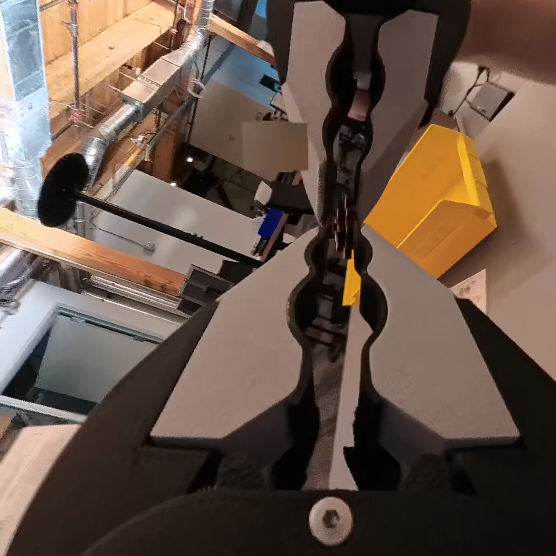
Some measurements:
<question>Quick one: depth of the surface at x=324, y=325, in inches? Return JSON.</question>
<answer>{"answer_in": 135.5}</answer>
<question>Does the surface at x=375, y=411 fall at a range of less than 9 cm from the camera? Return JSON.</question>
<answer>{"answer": true}</answer>
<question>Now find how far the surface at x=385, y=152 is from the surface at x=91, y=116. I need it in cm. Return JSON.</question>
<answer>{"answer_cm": 593.2}</answer>
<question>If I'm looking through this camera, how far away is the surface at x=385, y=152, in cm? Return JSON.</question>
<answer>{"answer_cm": 14.8}</answer>
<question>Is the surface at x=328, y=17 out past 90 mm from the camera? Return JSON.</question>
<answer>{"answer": true}</answer>
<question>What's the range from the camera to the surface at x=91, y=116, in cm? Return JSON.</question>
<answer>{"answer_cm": 520.7}</answer>
